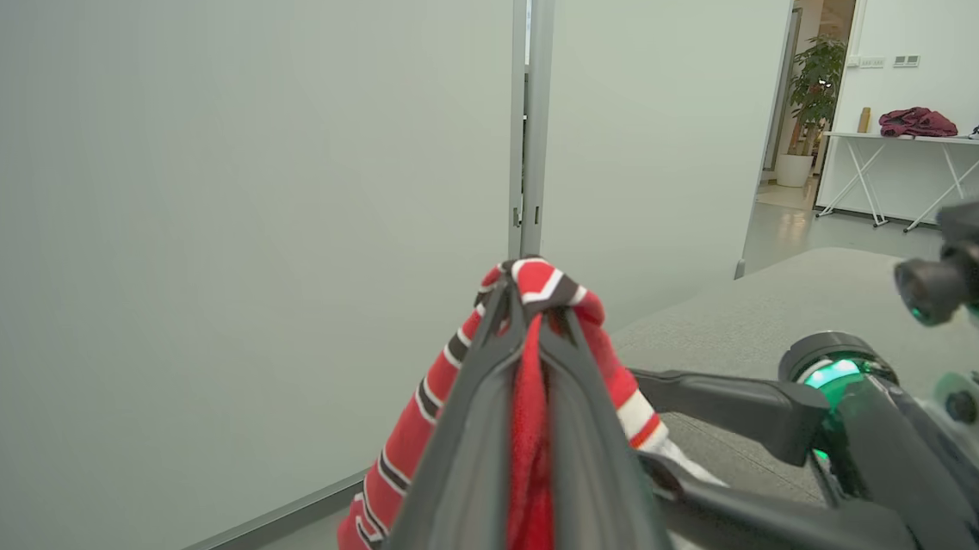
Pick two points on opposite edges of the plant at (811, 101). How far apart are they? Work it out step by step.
Real span ≈ 108.6 cm
Endpoints: (802, 154), (823, 35)
Apparent span = √((823 − 802)² + (154 − 35)²) = 121 px
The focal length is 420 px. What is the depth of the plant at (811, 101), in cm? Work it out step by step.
Distance = focal length × real span / apparent span = 420 × 108.6 / 121 = 377.0 cm
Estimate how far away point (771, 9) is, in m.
1.184
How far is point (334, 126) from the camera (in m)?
0.540
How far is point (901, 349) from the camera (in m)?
0.573
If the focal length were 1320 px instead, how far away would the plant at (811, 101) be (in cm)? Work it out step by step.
Distance = focal length × real span / apparent span = 1320 × 108.6 / 121 = 1184.7 cm
